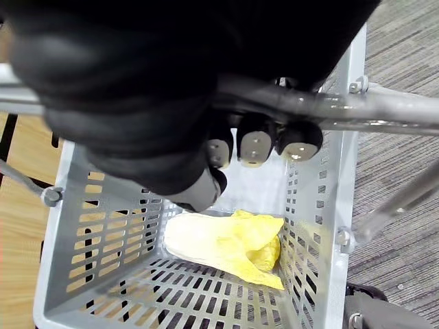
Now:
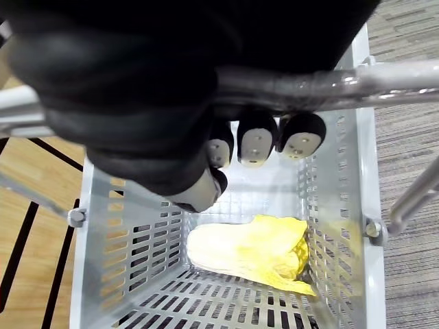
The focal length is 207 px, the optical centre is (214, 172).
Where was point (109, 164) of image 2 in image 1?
on the gripper
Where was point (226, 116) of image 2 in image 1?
on the gripper
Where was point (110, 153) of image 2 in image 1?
on the gripper
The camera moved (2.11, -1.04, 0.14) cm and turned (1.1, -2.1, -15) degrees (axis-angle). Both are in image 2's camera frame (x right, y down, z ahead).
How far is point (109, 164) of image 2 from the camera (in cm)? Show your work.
Match in image 1: it moves with the camera, so can't triangulate
Depth by eye ~ 6.7 cm
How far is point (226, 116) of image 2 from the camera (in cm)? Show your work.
Match in image 1: it moves with the camera, so can't triangulate
Depth by eye ~ 7.9 cm
